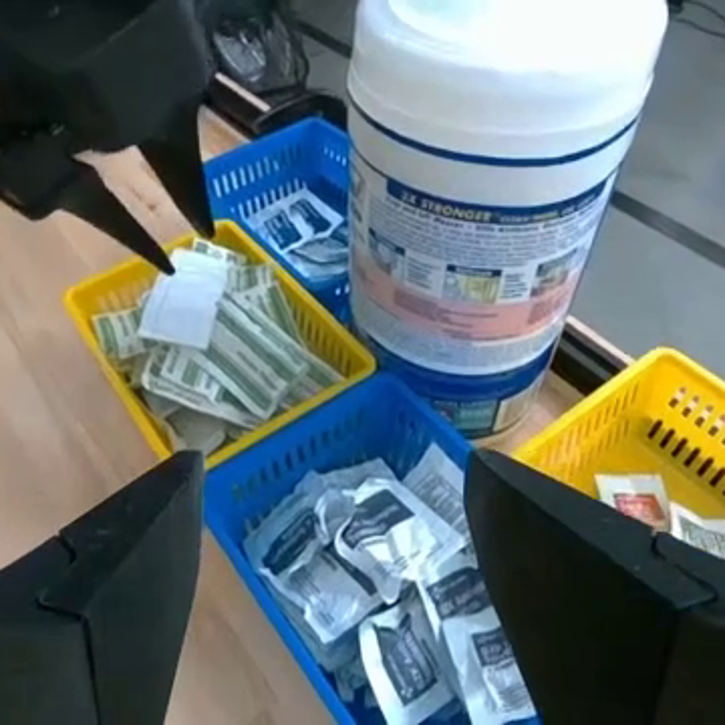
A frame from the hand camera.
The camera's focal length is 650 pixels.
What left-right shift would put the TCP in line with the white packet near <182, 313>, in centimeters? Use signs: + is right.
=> -6.3
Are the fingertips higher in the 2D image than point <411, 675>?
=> yes
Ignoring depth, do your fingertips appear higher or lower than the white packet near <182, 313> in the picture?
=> lower
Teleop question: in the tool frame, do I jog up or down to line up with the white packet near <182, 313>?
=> down
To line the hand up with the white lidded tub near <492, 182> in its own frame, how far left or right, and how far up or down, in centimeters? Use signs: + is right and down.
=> (6.0, -3.6)
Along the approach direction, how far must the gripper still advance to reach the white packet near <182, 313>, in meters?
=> 0.228
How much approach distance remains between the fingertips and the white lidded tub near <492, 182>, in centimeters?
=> 13.2
